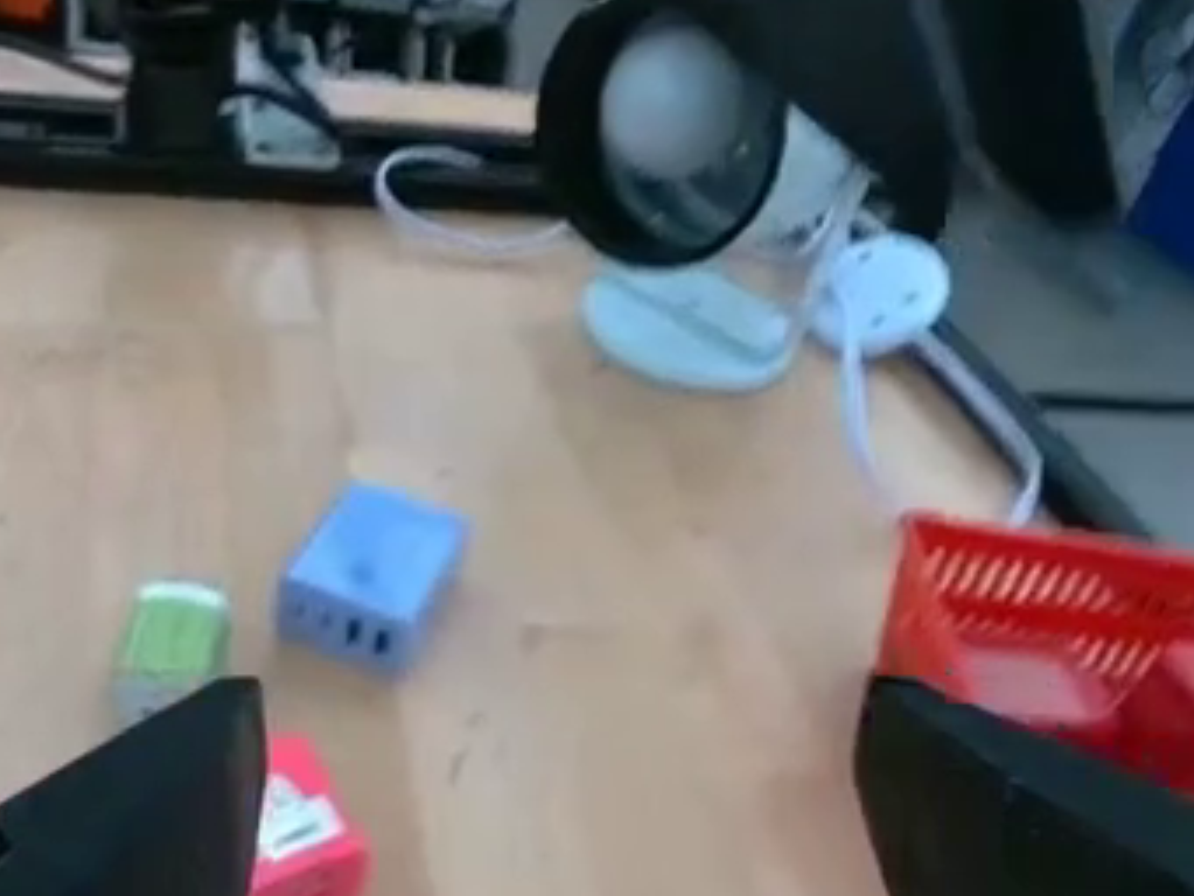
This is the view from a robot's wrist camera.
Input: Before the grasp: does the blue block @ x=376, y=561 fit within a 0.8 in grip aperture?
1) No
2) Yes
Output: 1
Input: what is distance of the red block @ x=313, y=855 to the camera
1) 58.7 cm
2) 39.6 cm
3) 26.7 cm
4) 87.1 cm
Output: 3
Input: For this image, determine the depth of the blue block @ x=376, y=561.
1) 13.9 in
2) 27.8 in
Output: 1
